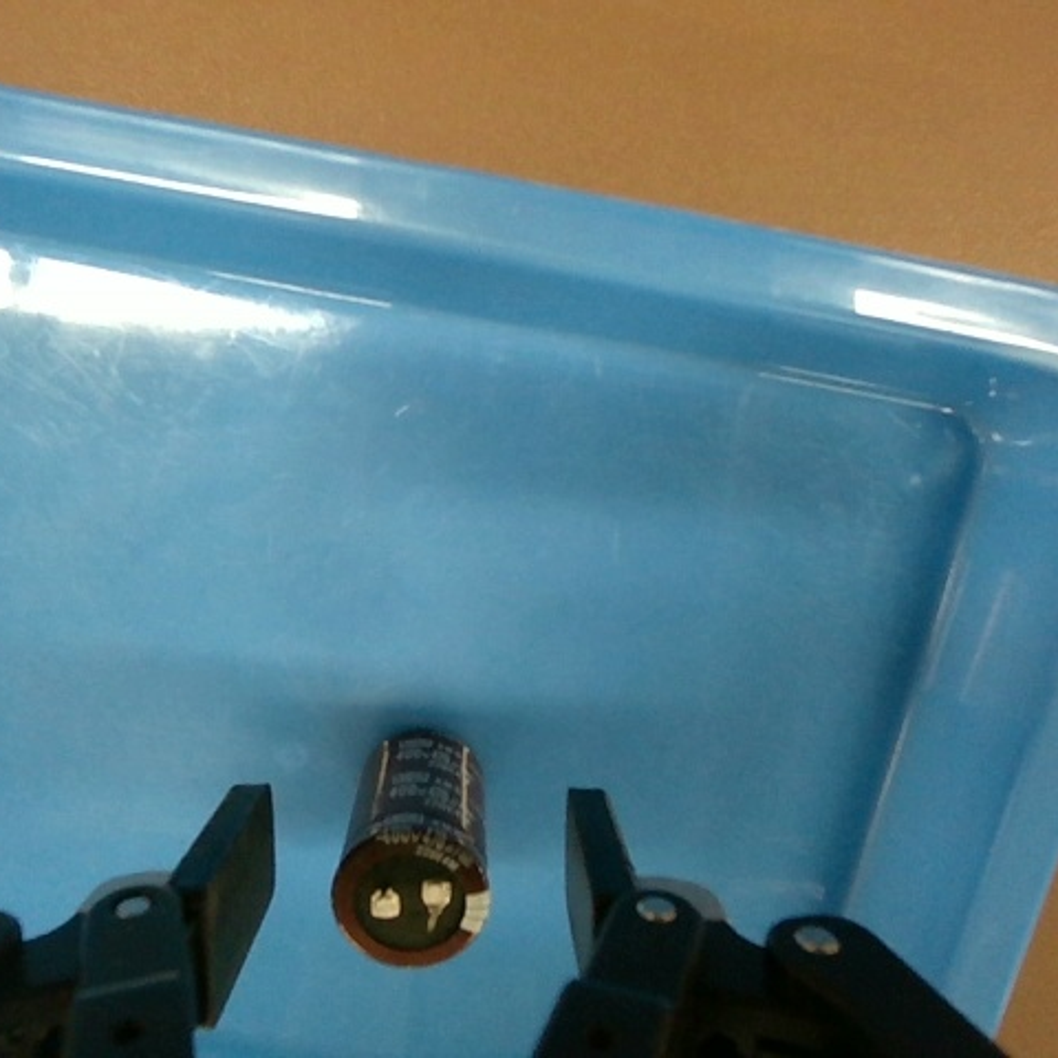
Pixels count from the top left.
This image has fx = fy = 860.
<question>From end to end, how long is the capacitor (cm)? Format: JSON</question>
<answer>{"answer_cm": 5.0}</answer>
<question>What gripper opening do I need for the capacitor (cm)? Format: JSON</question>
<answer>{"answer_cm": 2.7}</answer>
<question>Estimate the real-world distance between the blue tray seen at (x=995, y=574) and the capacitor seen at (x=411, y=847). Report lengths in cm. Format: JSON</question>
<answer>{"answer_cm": 14.0}</answer>
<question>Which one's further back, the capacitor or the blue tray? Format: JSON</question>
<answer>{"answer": "blue tray"}</answer>
